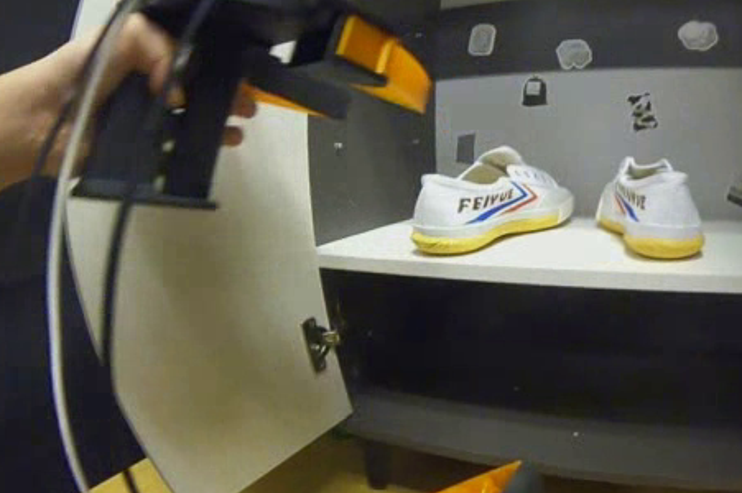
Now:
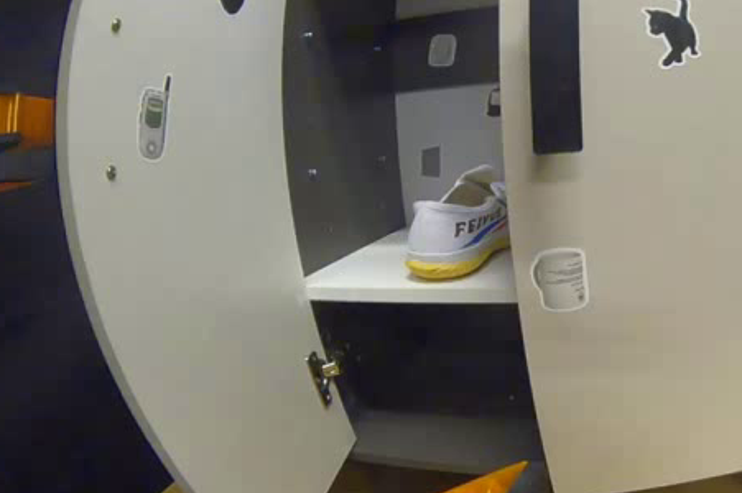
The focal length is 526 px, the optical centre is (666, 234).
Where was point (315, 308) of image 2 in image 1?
[323, 276]
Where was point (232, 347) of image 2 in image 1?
[228, 303]
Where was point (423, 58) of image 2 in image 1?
[464, 46]
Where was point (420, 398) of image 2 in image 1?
[425, 381]
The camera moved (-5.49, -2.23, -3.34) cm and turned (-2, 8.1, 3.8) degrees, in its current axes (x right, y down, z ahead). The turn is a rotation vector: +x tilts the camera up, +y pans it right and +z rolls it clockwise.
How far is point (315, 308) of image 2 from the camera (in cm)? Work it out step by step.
Match in image 1: (323, 276)
Lens distortion: too large to triangulate
Estimated depth ~ 43.2 cm
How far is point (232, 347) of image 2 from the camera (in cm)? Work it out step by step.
Match in image 1: (228, 303)
Lens distortion: too large to triangulate
Estimated depth ~ 29.9 cm
